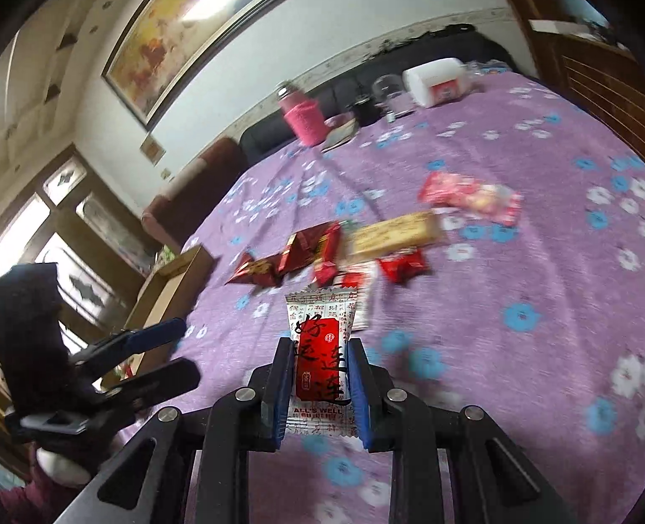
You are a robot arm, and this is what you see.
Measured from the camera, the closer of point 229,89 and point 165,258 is point 229,89.
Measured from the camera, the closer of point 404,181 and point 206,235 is point 404,181.
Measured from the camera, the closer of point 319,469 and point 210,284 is point 319,469.
